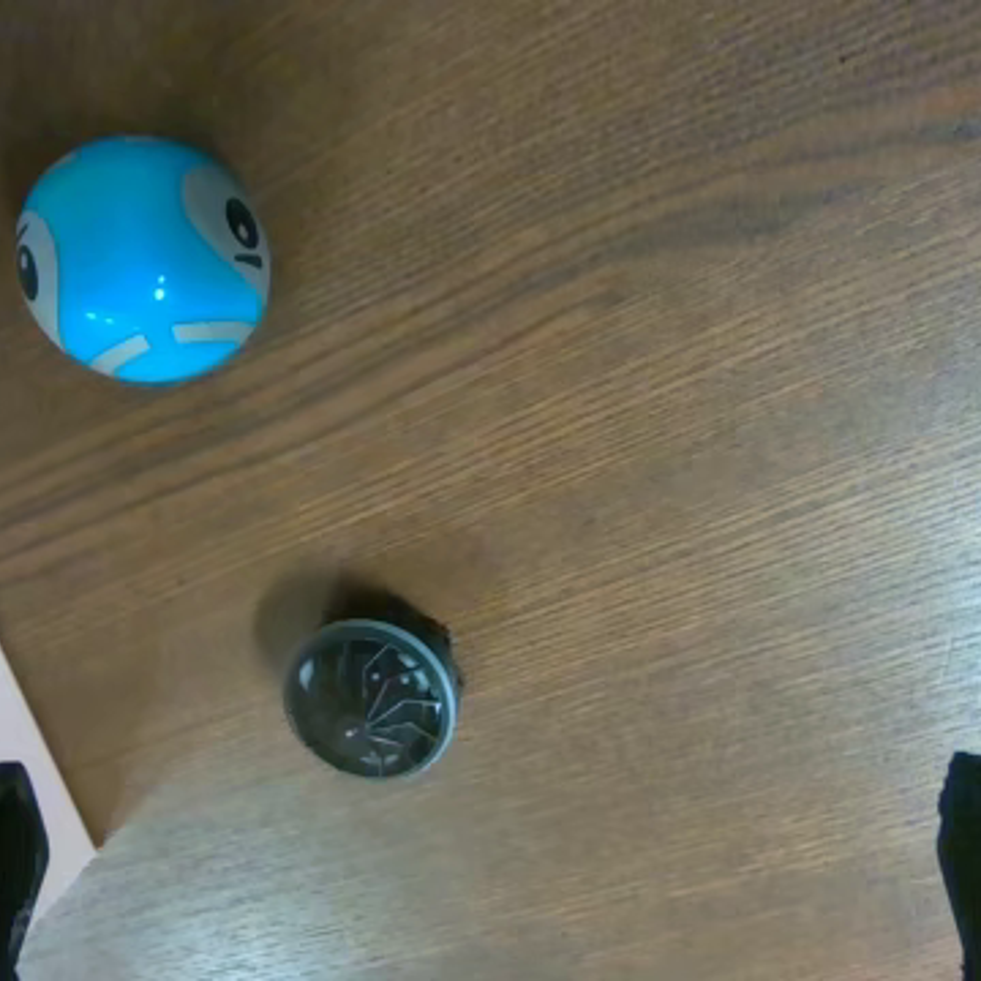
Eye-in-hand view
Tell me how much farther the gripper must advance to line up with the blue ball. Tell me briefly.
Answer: Close to 5.2 inches.
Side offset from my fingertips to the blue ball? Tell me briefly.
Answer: 2.9 inches to the left, roughly.
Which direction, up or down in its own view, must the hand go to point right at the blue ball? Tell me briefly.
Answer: In the picture, up.
